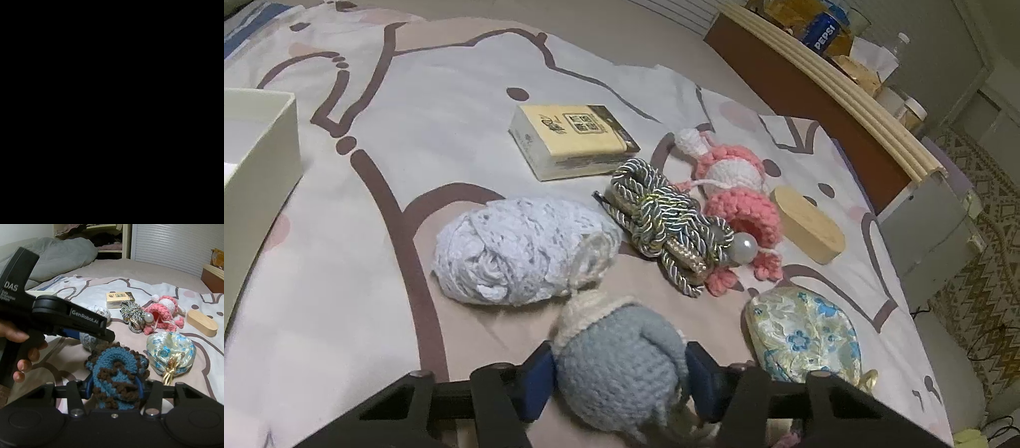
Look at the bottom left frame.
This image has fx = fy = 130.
- depth reading for the grey duvet at (57,258): 28.0 inches
- the spot at (108,315) camera depth: 10.4 inches
- the spot at (43,368) distance from lens: 7.4 inches
- line length the grey duvet at (57,258) to the spot at (223,323): 37.6 inches
- the spot at (223,323) depth from viewpoint: 9.6 inches
- the spot at (211,344) depth value: 8.4 inches
- the spot at (144,320) camera range: 9.5 inches
